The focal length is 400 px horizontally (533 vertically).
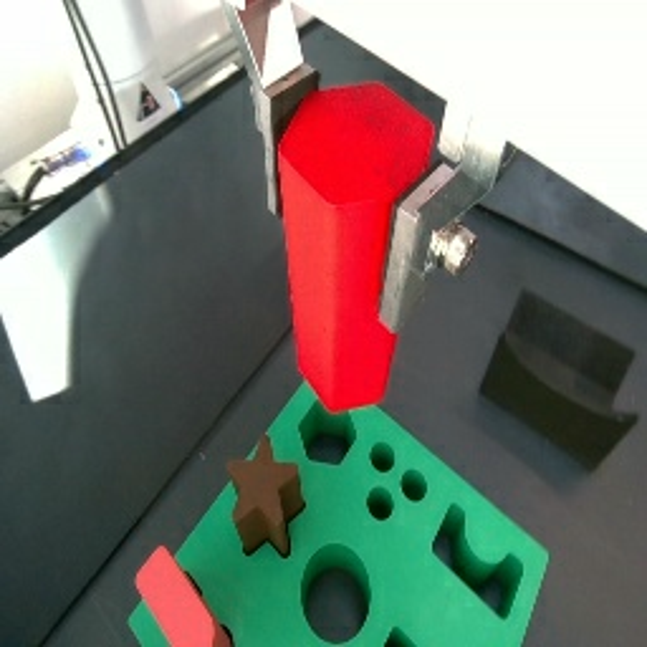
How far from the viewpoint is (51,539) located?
0.333 meters

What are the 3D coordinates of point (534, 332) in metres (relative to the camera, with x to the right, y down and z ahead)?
(0.251, 0.005, 0.452)

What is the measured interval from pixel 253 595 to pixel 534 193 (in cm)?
51.7

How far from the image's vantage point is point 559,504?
372 millimetres

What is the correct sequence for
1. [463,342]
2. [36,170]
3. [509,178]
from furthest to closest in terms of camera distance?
[36,170] > [509,178] > [463,342]

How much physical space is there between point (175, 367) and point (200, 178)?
0.154 metres

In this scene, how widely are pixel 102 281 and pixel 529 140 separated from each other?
1.233 feet

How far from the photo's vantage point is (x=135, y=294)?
1.246 ft

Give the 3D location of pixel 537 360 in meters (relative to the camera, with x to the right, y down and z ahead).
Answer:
(0.250, 0.029, 0.444)

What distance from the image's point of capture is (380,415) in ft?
1.208

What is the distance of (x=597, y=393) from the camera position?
421 millimetres

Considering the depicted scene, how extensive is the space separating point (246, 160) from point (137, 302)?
173 millimetres

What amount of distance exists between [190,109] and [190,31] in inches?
23.87

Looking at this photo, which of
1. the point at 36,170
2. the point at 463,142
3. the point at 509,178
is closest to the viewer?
the point at 463,142

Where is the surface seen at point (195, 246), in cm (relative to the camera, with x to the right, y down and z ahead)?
(-12.7, -6.3, 41.7)

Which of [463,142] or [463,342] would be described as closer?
[463,142]

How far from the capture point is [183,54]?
92.6 centimetres

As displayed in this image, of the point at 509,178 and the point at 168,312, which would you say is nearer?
the point at 168,312

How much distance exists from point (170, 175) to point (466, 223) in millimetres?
403

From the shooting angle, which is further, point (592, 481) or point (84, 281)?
point (592, 481)

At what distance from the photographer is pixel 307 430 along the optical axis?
388 mm

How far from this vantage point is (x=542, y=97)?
6.7 cm

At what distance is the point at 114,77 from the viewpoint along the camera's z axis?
0.513m
